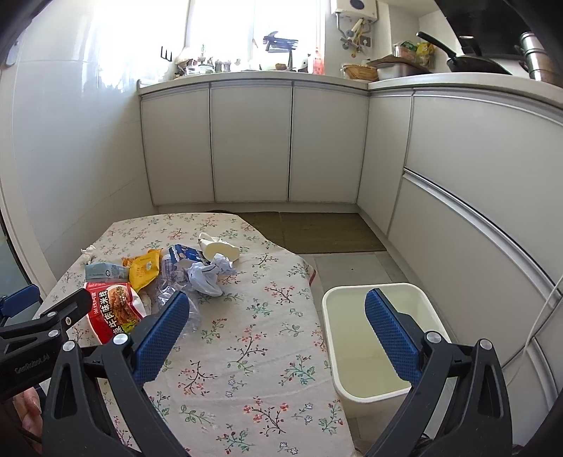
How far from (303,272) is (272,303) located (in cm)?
10.9

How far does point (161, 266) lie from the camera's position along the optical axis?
356mm

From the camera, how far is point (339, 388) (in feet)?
0.715

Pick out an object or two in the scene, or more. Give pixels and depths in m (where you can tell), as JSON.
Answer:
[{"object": "white bin", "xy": [373, 337]}, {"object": "brown mat", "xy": [316, 232], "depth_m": 1.075}, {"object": "red packet", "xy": [112, 309], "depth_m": 0.226}]

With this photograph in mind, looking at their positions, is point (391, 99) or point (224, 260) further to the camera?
point (391, 99)

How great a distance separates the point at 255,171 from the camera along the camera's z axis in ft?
3.568

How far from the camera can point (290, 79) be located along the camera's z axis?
84.8cm

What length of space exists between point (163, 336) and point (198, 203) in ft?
3.896

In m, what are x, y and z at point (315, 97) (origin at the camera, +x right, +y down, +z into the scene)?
(0.188, -0.663, 0.902)

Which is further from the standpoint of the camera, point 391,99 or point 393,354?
point 391,99

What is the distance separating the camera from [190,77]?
2.602 feet

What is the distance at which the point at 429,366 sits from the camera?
0.158 feet

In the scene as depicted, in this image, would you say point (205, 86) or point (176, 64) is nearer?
point (205, 86)

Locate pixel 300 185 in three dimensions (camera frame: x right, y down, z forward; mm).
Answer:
(126, -253, 1141)

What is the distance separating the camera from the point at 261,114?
0.937 meters

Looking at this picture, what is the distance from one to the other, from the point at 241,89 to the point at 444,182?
93.7 cm

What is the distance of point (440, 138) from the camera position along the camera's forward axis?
1.585 ft

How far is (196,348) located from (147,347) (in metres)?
0.251
